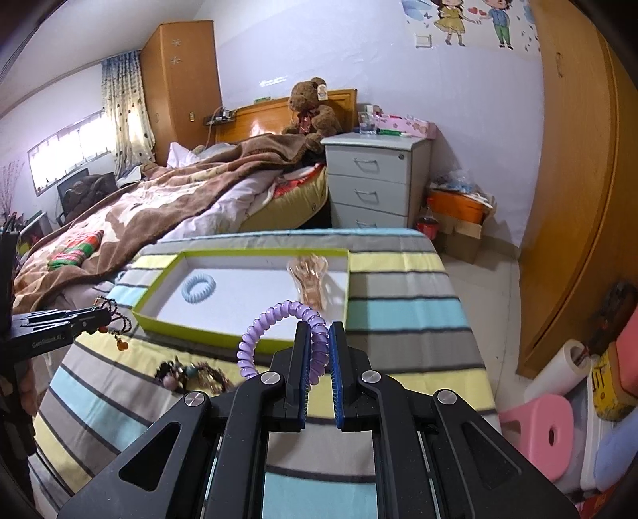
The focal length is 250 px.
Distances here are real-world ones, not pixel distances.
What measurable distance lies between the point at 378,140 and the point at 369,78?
24.47 inches

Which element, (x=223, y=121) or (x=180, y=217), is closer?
(x=180, y=217)

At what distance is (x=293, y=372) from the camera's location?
8.2 centimetres

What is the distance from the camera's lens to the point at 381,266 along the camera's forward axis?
34.2 cm

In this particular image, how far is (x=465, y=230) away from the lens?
98.3 cm

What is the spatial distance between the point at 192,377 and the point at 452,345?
0.888 ft

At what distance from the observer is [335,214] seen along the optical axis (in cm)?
116.4

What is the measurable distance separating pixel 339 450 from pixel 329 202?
1.096 m

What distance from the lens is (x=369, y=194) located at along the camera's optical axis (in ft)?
3.282

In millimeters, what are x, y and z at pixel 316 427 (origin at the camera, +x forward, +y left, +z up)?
(176, 0, -134)

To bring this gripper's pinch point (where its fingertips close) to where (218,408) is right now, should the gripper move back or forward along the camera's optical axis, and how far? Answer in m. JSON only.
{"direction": "back", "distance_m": 0.064}

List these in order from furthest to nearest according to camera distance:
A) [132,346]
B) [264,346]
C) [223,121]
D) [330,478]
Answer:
[223,121]
[132,346]
[264,346]
[330,478]

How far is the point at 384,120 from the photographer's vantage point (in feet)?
3.434

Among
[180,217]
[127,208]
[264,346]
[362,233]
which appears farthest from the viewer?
[127,208]

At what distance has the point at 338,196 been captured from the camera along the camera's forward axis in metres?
1.096

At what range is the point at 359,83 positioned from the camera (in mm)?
1132

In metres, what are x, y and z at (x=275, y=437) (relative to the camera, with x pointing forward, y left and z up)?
(0.169, 0.035, -0.142)

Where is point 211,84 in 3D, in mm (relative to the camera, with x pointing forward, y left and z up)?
(1664, 996, 1723)

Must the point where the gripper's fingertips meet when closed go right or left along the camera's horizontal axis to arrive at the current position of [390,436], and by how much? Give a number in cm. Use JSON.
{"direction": "right", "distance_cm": 1.8}

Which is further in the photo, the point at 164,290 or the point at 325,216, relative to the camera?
the point at 325,216

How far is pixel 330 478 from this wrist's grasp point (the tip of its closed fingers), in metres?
0.125

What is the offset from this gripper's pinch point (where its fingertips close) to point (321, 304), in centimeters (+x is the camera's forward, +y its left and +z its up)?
(13.7, -0.4, -0.2)

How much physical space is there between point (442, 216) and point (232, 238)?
96.4 centimetres

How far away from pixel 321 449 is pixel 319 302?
152mm

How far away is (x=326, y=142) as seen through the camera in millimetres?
953

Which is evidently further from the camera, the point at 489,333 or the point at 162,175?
the point at 162,175

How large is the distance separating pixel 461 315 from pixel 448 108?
4.016 feet
